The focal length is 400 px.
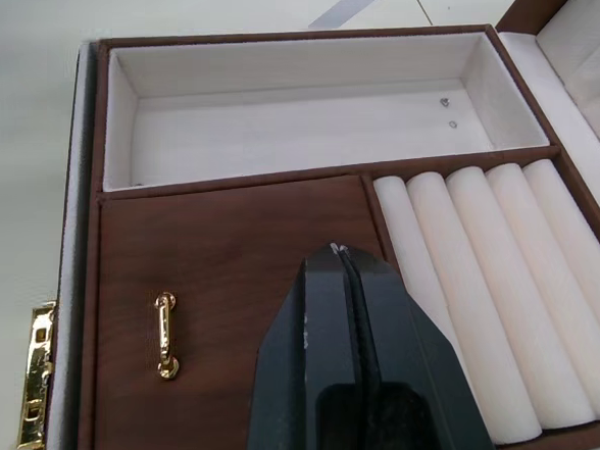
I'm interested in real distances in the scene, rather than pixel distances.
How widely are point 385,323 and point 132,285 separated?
2.70 inches

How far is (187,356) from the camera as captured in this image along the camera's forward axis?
95 millimetres

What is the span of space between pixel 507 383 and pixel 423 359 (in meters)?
0.061

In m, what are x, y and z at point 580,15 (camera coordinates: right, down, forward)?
(0.119, -0.089, 0.165)

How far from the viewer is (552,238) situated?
0.129 meters

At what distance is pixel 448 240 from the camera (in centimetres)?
12.4

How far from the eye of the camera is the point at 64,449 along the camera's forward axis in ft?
0.295

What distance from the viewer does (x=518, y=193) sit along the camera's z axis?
13.3cm

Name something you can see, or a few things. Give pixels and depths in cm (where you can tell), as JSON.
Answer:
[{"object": "white ring rolls", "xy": [492, 286]}, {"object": "small gold handle", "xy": [164, 336], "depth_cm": 9.6}, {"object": "tray", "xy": [236, 275], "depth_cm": 10.5}]

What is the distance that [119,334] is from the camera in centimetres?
9.8

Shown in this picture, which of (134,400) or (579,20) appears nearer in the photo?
(134,400)

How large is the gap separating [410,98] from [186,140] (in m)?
0.107

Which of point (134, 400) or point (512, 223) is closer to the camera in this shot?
point (134, 400)

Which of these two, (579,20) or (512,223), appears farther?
(579,20)

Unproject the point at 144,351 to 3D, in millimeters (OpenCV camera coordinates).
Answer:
(-37, 30, 96)

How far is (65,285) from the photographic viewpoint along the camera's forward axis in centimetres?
10.0

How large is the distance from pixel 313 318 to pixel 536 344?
3.10 inches

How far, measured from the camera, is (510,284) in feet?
0.387
